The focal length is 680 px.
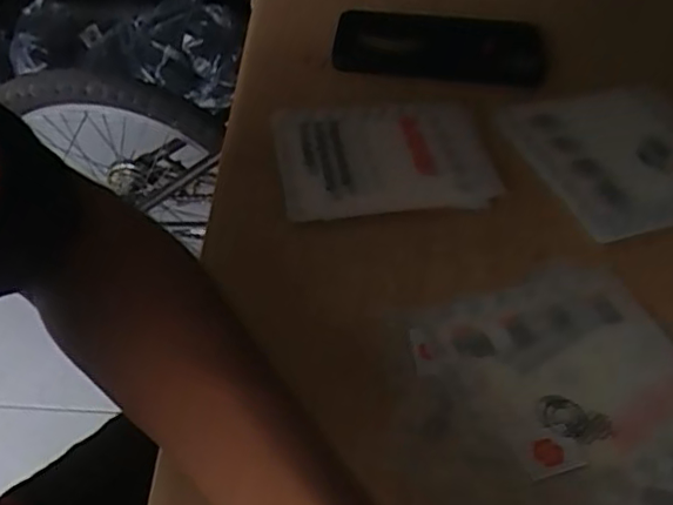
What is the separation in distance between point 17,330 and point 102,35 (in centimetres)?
84.5

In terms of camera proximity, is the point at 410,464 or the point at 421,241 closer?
the point at 410,464

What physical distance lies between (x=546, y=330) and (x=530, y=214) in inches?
3.20

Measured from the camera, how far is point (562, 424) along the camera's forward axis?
0.301m

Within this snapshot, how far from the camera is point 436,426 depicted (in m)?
0.304

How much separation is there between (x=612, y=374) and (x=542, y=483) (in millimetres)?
70

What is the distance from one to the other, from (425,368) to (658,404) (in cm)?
10.6

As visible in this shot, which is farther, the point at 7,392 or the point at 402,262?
the point at 7,392

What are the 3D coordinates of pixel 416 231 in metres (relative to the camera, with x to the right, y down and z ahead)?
(0.045, -0.012, 0.383)

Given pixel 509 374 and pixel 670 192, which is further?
pixel 670 192

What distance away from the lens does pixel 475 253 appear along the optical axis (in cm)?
37.3

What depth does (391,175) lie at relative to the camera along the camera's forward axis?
0.393 metres

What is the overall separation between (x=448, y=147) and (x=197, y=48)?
126.1 centimetres

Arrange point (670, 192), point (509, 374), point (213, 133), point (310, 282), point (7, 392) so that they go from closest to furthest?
point (509, 374) < point (310, 282) < point (670, 192) < point (213, 133) < point (7, 392)

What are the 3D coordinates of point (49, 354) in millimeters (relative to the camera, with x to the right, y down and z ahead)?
(-473, 168, 1122)

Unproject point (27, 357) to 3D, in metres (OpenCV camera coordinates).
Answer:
(-0.511, 0.174, 1.125)

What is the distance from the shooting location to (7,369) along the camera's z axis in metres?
1.126

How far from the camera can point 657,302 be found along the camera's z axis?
1.150 feet

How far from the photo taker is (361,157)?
402mm

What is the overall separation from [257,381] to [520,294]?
160 mm

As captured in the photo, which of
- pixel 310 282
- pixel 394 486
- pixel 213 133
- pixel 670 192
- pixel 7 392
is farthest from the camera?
pixel 7 392

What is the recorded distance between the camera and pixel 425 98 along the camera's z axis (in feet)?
1.444

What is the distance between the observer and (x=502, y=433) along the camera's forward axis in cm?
29.9
